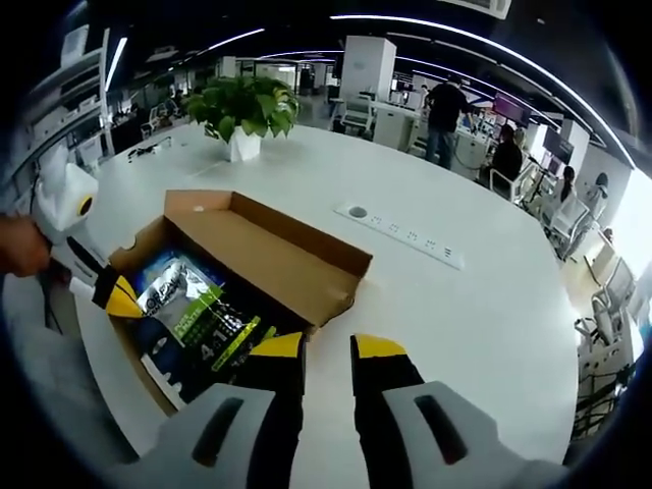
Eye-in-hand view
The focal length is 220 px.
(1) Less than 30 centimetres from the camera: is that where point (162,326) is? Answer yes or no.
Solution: Yes
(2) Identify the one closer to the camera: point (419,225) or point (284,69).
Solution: Point (419,225)
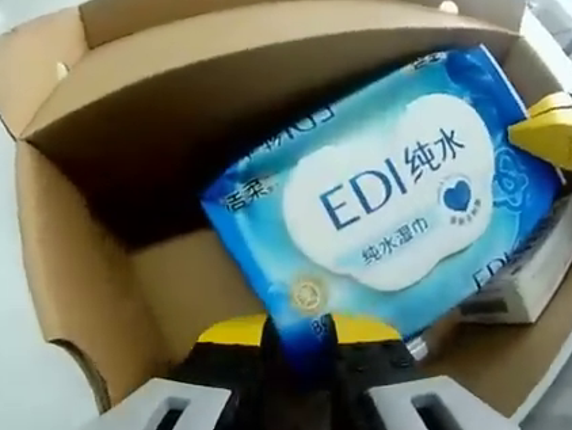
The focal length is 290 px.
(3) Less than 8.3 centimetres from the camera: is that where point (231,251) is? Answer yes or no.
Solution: No
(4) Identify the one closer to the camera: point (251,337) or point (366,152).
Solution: Point (251,337)
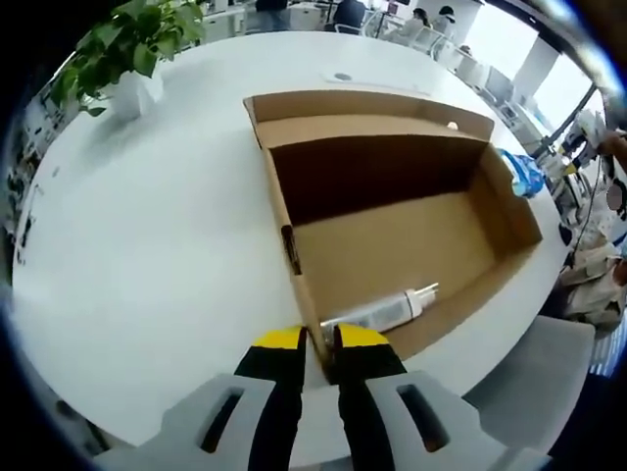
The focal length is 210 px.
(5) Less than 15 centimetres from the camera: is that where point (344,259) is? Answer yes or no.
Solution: No
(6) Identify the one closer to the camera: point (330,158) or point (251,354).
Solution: Point (251,354)
